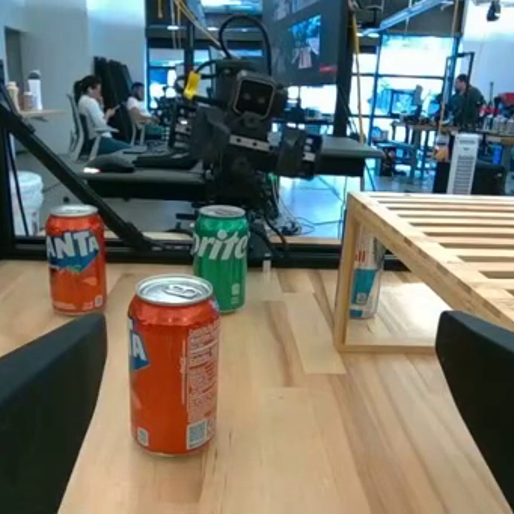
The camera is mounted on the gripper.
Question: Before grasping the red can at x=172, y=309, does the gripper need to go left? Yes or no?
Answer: Yes

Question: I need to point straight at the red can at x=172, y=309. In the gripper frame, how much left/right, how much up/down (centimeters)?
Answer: 5.0 cm to the left / 9.5 cm down.

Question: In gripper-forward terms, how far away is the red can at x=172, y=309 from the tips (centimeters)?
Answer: About 19.1 cm.

